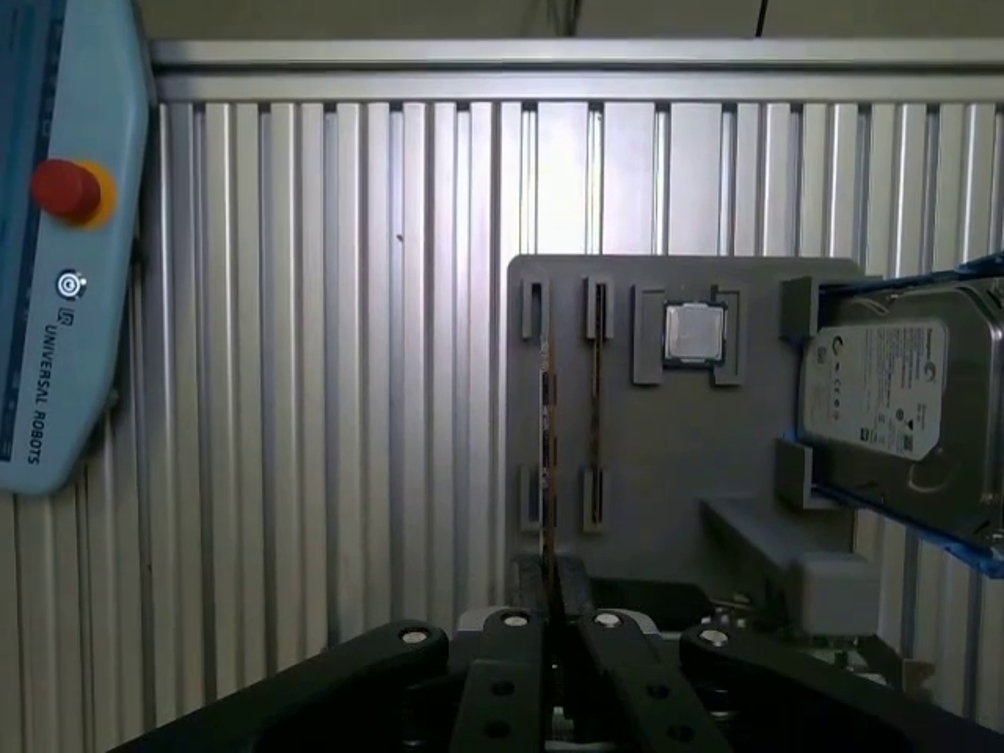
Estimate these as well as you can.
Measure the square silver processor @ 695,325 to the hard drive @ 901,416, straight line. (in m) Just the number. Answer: 0.115
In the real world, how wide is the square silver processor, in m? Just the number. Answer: 0.034
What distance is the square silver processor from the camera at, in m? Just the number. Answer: 0.351
